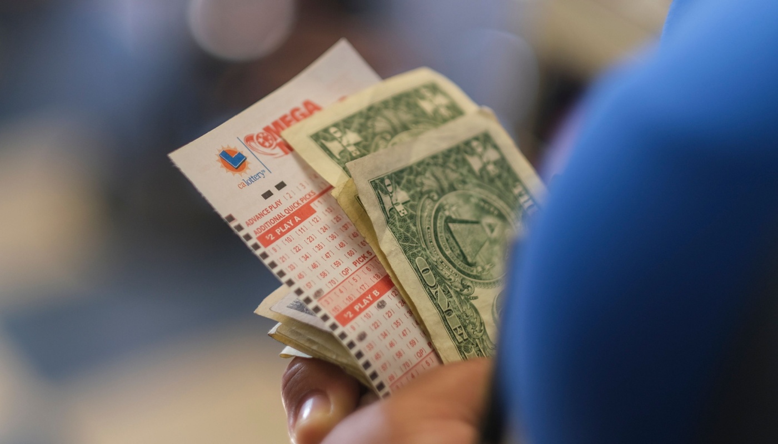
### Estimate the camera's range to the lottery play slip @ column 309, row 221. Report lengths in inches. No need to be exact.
8 inches

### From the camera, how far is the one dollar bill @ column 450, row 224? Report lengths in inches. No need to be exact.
9 inches

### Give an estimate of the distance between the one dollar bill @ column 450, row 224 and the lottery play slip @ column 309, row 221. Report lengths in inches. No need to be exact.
2 inches

